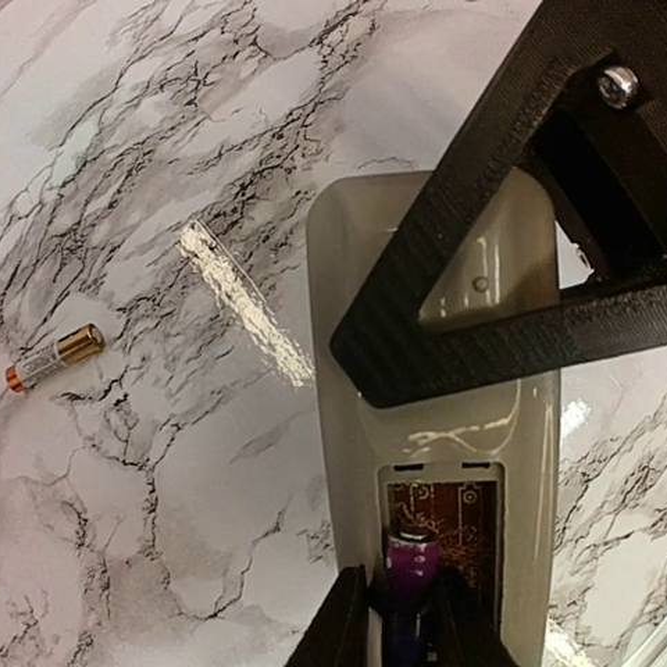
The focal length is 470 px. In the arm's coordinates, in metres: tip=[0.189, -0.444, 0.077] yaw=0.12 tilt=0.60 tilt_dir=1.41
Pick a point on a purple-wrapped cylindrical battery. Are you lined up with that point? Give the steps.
Purple-wrapped cylindrical battery: at (413, 552)
Going straight down, the gripper lands at: (401, 587)
Offset right in the picture ≈ 0.000 m
Offset up in the picture ≈ 0.011 m
Picture right, in the arm's axes = (cos(yaw), sin(yaw)) = (cos(0.12), sin(0.12)) = (0.993, 0.120)
Picture up, in the arm's axes = (-sin(yaw), cos(yaw)) = (-0.120, 0.993)
Move = offset right × picture right + offset up × picture up = 0.000 × (0.993, 0.120) + 0.011 × (-0.120, 0.993) = (-0.001, 0.011) m
New position = tip + move = (0.189, -0.444) + (-0.001, 0.011) = (0.188, -0.433) m
Distance to move = √((-0.001)² + 0.011²) = 0.011 m
Lined up (within 0.02 m)? 0.011 < 0.02, so yes
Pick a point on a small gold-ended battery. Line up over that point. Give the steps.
Small gold-ended battery: at (40, 364)
Going straight down, the gripper lands at: (401, 587)
Offset right in the picture ≈ -0.121 m
Offset up in the picture ≈ 0.054 m
Picture right, in the arm's axes = (cos(yaw), sin(yaw)) = (cos(0.12), sin(0.12)) = (0.993, 0.120)
Picture up, in the arm's axes = (-sin(yaw), cos(yaw)) = (-0.120, 0.993)
Move = offset right × picture right + offset up × picture up = -0.121 × (0.993, 0.120) + 0.054 × (-0.120, 0.993) = (-0.127, 0.039) m
New position = tip + move = (0.189, -0.444) + (-0.127, 0.039) = (0.062, -0.405) m
Distance to move = √((-0.127)² + 0.039²) = 0.133 m
Lined up before moving (within 0.02 m)? 0.133 ≥ 0.02, so no
